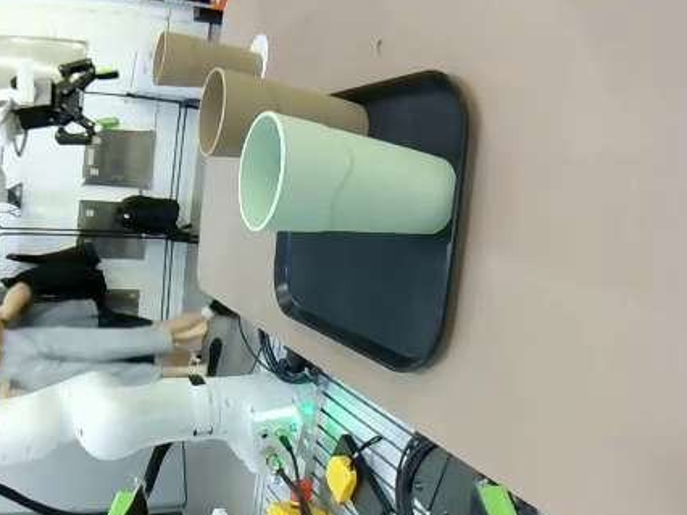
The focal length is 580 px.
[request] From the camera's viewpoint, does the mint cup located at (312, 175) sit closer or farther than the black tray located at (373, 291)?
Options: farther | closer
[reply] closer
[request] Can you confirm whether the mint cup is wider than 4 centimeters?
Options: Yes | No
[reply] Yes
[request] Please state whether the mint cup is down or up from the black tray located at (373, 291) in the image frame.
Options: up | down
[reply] up
